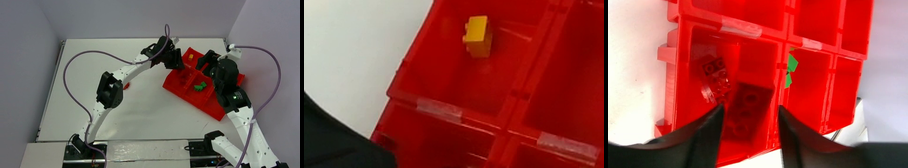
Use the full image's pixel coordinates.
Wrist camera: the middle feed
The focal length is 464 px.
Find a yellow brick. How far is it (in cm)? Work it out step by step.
Location: (478, 34)
Edge pixels: (477, 15), (477, 58)
Size in the image = 58 - 15 = 43 px
Actual size: about 4.4 cm
Distance from the camera = focal length * actual size / size in the image = 464 * 4.4 / 43 = 47.5 cm
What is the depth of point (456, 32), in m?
0.49
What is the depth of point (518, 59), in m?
0.48
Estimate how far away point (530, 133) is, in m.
0.36
